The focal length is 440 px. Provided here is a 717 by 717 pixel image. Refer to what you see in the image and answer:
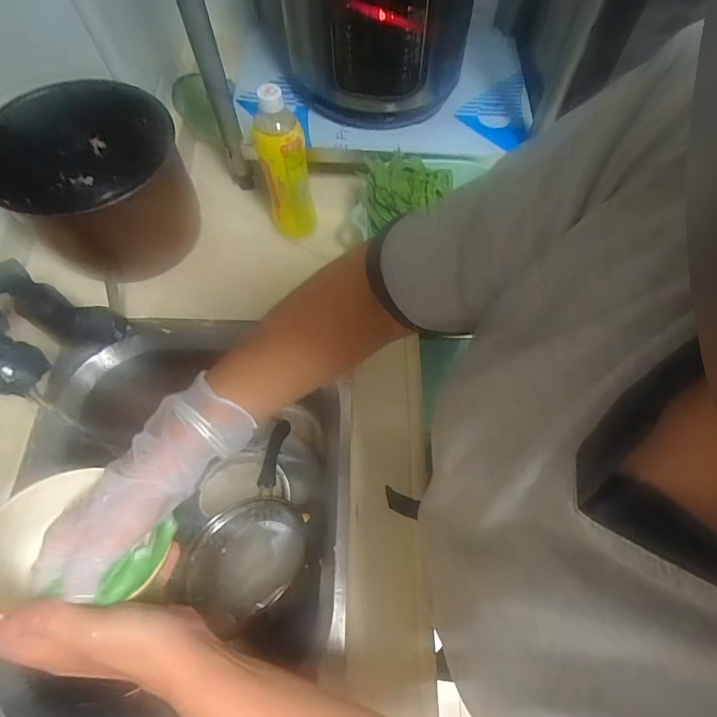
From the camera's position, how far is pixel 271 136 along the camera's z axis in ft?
1.859

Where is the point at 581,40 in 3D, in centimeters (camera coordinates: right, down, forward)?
(28.0, -39.4, 53.9)

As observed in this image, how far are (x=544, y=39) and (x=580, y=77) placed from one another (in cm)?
31.4

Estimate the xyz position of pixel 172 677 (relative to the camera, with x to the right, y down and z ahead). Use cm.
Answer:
(-11.9, 20.7, 28.3)

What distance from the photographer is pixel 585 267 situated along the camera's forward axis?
18.3 cm

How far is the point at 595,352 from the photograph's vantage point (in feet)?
0.571

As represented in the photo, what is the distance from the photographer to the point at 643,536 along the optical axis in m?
0.151

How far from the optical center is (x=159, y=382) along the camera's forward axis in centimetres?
66.8

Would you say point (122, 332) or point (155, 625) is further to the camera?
point (122, 332)

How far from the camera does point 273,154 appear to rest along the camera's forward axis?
1.923 feet

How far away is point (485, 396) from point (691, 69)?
16.2 centimetres

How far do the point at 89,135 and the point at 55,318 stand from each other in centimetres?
31.3

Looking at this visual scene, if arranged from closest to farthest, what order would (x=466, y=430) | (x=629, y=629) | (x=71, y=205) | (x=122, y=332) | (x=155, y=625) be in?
(x=629, y=629) < (x=466, y=430) < (x=155, y=625) < (x=122, y=332) < (x=71, y=205)

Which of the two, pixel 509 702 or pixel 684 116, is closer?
pixel 684 116

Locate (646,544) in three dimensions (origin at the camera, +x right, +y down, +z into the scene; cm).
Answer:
(10.6, 6.9, 14.9)

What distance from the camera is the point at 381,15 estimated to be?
54.7 cm

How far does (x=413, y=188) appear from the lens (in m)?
0.642

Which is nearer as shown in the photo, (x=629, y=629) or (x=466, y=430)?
(x=629, y=629)

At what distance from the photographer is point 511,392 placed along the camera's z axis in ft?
0.719

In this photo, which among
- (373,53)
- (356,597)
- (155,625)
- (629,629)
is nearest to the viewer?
(629,629)

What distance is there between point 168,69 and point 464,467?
3.041 ft

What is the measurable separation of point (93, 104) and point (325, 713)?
79.2 centimetres

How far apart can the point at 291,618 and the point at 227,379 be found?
312 millimetres
